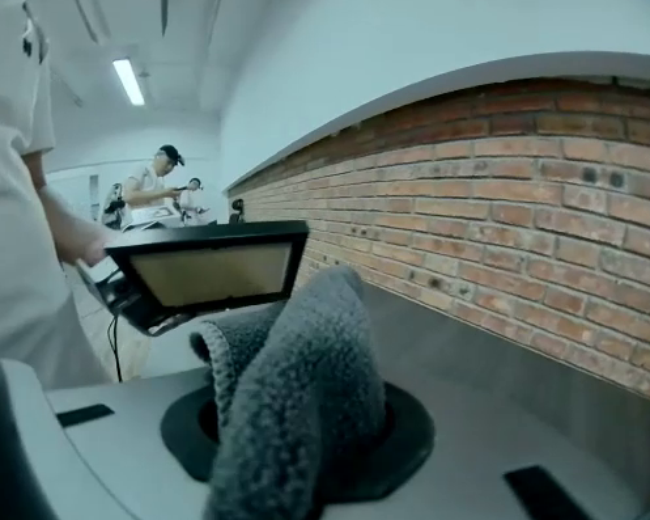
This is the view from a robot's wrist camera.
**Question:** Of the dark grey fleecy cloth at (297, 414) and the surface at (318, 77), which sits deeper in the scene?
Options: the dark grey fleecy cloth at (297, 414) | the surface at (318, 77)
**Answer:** the surface at (318, 77)

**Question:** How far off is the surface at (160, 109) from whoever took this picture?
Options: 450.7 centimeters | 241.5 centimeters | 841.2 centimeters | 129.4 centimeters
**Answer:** 241.5 centimeters

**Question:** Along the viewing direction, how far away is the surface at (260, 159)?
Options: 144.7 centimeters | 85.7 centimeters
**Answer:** 144.7 centimeters

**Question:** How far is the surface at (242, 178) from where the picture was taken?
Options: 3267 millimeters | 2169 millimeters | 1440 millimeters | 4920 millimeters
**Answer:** 2169 millimeters

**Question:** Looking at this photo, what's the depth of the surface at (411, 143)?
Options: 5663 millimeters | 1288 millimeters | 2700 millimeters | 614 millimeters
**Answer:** 614 millimeters

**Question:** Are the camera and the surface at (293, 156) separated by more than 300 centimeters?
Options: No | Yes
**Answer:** No

